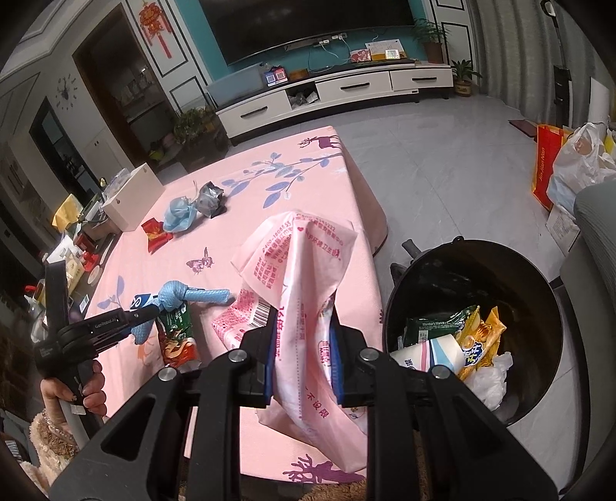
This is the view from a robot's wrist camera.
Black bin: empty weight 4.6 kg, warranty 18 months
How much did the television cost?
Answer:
Can't tell from the photo.
i need the depth for the crumpled pink plastic package located at (303, 270)
Answer in feet. Tell me briefly.
Answer:
0.3 ft, roughly.
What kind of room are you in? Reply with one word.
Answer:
Indoors
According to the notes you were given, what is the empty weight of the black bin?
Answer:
The black bin's empty weight is 4.6 kg.
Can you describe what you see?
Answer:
A black gripper is holding a crumpled pink and white plastic package over a table with a pink cloth, next to a black bin with wrappers in it, in a living room with a TV on the far wall.
